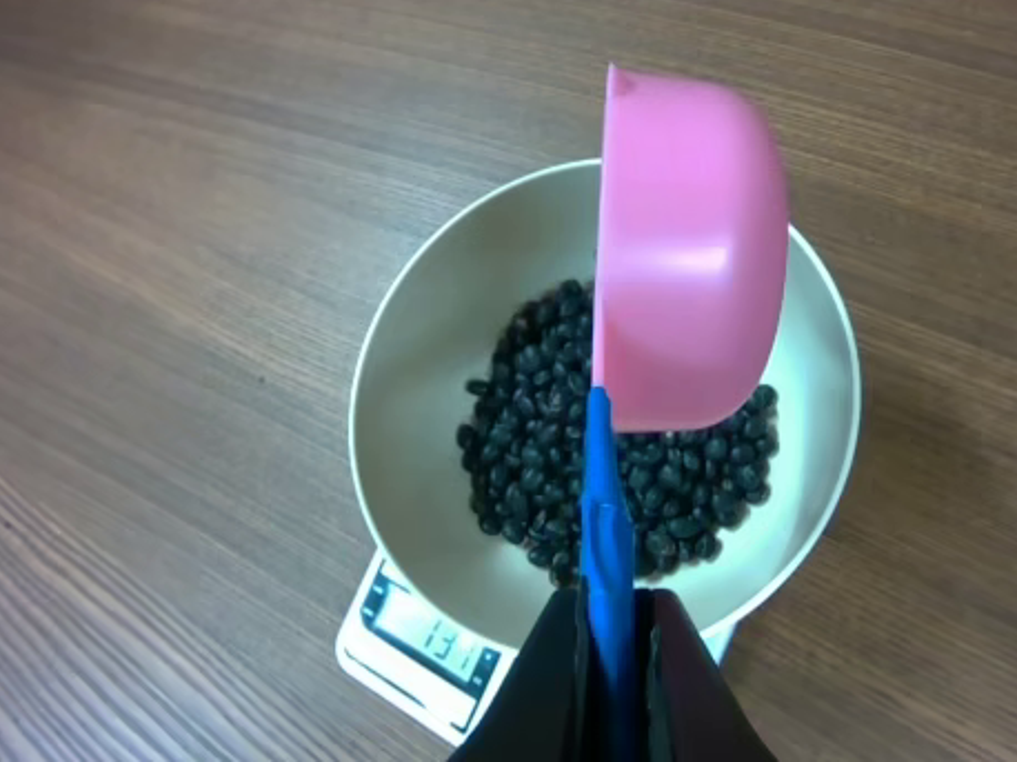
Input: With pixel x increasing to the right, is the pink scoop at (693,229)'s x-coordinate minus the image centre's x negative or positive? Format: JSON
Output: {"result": "positive"}
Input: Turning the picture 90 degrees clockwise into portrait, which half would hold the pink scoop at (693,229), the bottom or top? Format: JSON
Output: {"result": "bottom"}
